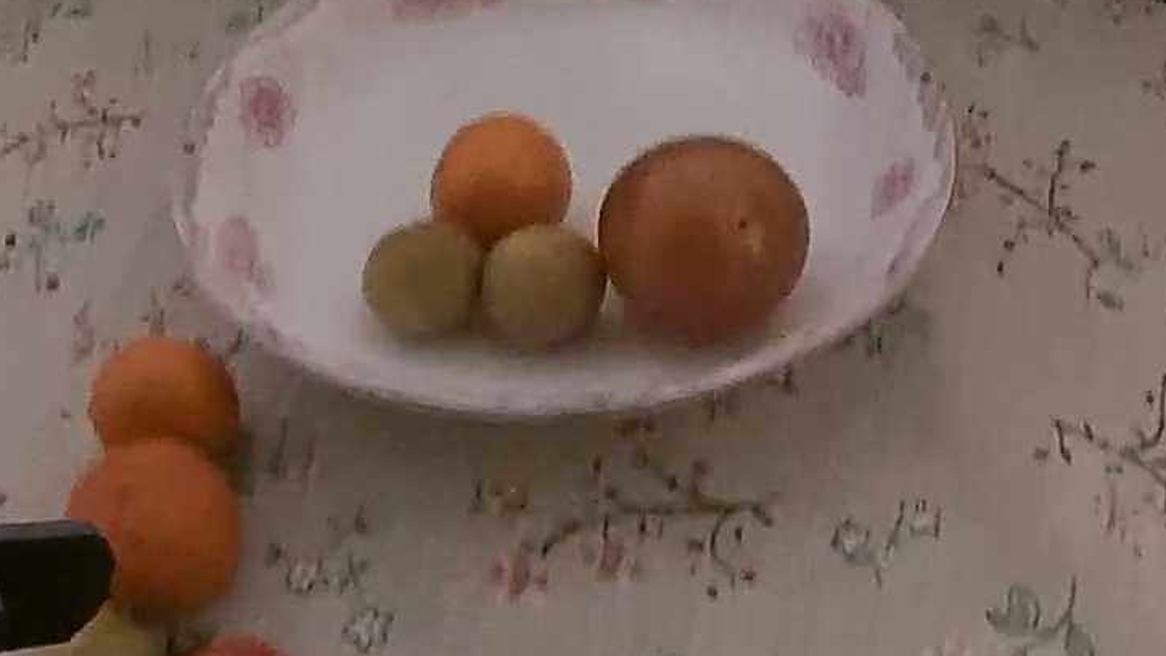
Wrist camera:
### Can you tell how far the small brown round fruit at x=546, y=274 is from the camera? I need it in cm. Round it.
25 cm.

### How long would a straight line from the small brown round fruit at x=546, y=274 to the plate at x=626, y=34 be? I need it in cm. Round it.
11 cm.

### Tell me how far into the scene the plate at x=626, y=34 sits, measured from the camera. I need it in cm. Round it.
32 cm.

